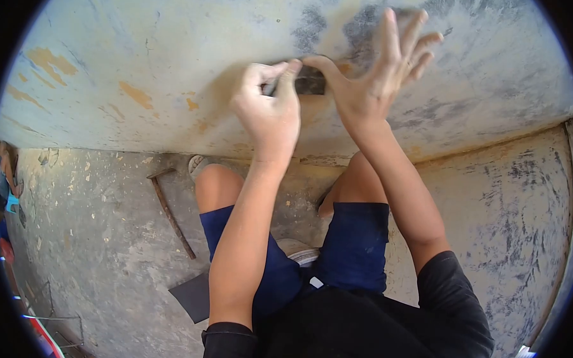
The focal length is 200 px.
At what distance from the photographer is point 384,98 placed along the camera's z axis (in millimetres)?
191

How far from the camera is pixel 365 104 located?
0.198 meters

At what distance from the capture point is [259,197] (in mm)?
252

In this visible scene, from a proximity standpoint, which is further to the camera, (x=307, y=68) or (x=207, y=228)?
(x=207, y=228)

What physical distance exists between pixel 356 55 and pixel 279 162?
6.92 inches

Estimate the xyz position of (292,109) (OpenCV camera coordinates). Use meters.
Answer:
(0.007, -0.083, 0.223)

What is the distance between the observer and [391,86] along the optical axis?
6.94 inches

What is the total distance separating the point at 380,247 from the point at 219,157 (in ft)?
2.364

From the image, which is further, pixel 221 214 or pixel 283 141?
pixel 221 214

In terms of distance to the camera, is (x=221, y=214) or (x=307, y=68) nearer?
(x=307, y=68)

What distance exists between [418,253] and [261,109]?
0.349m

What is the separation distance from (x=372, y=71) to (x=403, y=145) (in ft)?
1.426

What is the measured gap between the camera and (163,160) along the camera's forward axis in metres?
0.771

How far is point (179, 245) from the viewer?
753 millimetres

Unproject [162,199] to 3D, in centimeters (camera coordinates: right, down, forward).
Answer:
(-52.7, 8.5, 70.5)

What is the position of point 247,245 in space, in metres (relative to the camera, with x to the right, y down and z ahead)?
(-0.054, 0.093, 0.259)

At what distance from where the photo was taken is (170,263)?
2.401ft

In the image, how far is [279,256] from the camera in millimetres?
419

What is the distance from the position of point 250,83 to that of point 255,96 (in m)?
0.016

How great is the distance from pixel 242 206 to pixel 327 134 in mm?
351

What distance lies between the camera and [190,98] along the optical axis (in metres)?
0.331
